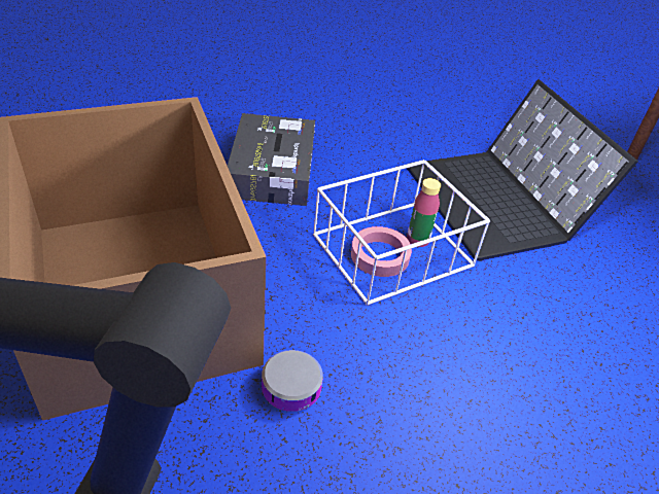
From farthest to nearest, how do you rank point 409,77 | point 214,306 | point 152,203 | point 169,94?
point 409,77 > point 169,94 > point 152,203 > point 214,306

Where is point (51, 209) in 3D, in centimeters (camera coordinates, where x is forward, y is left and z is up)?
(104.5, 47.3, 6.4)

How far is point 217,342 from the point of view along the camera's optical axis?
2.711ft

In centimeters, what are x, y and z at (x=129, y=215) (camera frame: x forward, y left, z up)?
(111.0, 36.3, 5.7)

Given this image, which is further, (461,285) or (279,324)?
(461,285)

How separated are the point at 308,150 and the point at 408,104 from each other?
1.354 feet

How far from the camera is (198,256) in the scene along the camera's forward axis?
1.050 meters

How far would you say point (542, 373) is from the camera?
0.934 metres

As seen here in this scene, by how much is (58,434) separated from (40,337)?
444mm

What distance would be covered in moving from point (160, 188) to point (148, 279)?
0.711 m

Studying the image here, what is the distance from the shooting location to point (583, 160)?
1154 mm

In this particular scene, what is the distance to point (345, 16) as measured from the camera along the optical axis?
1.879 metres

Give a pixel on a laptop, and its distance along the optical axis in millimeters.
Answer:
(530, 178), 1249 millimeters

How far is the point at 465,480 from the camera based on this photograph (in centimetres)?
79.5

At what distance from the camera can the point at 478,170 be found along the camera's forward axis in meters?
1.302

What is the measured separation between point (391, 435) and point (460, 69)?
1.161 m

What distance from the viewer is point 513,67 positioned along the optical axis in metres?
1.720

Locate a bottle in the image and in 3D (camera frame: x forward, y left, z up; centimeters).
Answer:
(424, 212), at (106.9, -16.6, 6.0)

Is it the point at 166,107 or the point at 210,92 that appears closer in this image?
the point at 166,107

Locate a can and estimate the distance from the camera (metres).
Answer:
(291, 380), 0.843 metres
